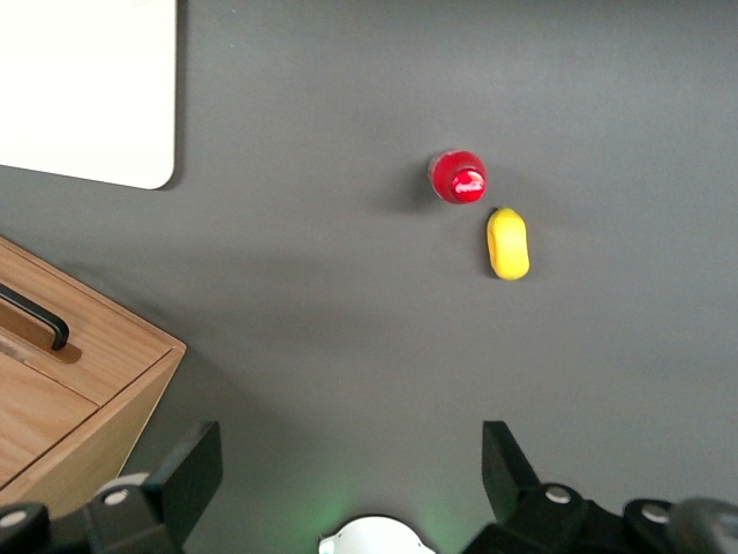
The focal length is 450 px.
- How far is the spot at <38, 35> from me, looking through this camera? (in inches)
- 19.9 in
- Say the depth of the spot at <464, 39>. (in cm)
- 48.2 cm
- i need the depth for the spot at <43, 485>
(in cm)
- 39.3 cm
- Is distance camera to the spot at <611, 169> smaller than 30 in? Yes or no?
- Yes
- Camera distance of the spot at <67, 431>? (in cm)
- 42.3 cm
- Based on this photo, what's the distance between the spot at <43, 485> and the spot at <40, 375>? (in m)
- 0.116 m
